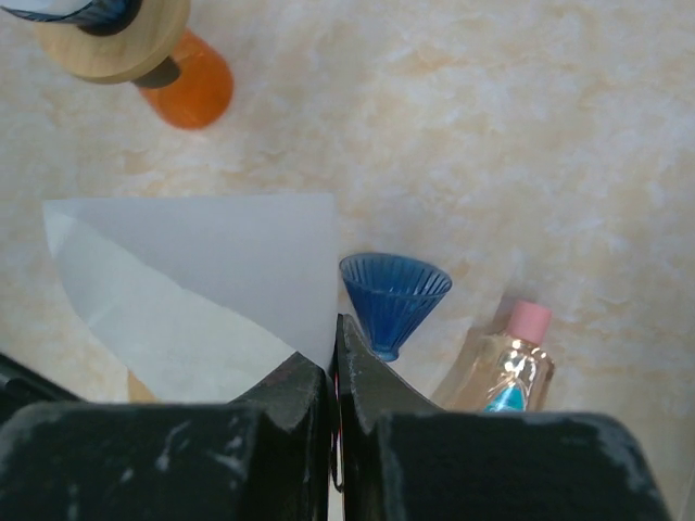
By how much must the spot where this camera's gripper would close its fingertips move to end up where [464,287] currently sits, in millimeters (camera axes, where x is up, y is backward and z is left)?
(-1, -247, -112)

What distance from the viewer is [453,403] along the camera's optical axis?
366 mm

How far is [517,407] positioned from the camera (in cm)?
33.0

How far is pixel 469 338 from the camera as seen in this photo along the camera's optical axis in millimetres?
392

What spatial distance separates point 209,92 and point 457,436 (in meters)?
0.44

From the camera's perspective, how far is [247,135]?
1.423ft

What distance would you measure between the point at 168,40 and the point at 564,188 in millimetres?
352

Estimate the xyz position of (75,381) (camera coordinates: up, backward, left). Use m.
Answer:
(-0.121, -0.433, 0.280)

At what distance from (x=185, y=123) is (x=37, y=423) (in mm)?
453

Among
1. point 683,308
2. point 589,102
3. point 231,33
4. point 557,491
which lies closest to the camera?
point 557,491

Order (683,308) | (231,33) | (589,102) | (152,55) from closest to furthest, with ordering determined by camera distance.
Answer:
(152,55)
(683,308)
(589,102)
(231,33)

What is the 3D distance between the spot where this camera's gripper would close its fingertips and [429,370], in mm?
268

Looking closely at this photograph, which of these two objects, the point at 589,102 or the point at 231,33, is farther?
the point at 231,33

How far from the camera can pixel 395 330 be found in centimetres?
35.2

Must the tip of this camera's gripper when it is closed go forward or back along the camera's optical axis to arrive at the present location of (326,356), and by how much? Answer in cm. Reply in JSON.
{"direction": "back", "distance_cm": 4.7}

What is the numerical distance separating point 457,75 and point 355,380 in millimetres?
401

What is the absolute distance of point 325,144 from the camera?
1.388 ft

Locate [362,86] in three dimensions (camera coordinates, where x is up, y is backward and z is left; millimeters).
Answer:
(178, -424, -15)

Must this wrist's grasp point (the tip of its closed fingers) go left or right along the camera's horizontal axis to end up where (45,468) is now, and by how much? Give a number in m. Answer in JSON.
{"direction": "left", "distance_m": 0.018}

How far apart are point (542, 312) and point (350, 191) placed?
0.669ft

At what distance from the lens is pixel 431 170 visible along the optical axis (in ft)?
1.34

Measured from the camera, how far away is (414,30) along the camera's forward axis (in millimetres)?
422

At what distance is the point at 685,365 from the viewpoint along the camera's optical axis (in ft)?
1.21

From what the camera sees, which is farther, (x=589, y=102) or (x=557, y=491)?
(x=589, y=102)

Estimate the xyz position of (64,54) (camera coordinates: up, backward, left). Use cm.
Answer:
(15.2, -30.5, 20.5)

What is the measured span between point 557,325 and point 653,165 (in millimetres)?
171

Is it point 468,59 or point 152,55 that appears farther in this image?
point 468,59
